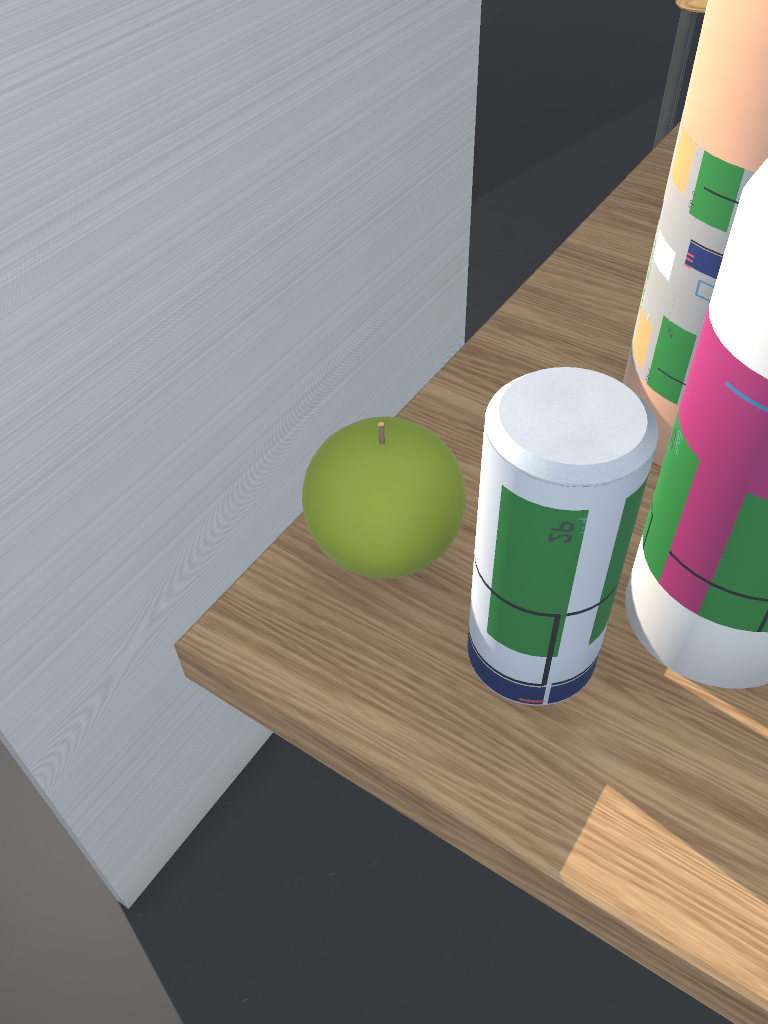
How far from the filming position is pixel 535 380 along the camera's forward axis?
282 millimetres

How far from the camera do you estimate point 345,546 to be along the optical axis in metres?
0.363

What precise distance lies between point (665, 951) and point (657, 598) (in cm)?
12.5

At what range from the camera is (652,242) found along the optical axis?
0.580 m

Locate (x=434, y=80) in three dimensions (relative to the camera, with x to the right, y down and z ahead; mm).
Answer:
(52, -441, 903)

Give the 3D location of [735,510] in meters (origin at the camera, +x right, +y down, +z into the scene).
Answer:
(0.116, 0.000, 0.291)

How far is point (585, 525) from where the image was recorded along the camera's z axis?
26.9cm

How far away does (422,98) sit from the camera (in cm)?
89.8

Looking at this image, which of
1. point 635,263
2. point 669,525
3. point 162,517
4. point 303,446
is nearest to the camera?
point 669,525

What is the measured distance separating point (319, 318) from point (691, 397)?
0.651 metres

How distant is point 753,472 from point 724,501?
18 millimetres

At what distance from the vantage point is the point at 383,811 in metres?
1.145

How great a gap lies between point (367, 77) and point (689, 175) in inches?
21.40

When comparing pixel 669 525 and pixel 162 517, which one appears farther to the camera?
pixel 162 517

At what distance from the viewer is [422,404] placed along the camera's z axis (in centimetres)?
47.8

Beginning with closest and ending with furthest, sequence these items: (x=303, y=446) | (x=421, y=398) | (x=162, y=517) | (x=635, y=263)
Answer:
(x=421, y=398), (x=635, y=263), (x=162, y=517), (x=303, y=446)

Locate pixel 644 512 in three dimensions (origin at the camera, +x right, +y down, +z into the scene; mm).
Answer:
(124, 0, 422)

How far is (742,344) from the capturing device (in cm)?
25.7

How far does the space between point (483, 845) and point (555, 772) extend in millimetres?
38

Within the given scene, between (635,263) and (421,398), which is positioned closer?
(421,398)

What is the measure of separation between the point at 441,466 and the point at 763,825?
18.0 centimetres

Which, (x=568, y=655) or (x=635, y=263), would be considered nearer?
(x=568, y=655)

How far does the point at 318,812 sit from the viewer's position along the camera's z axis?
3.762 feet
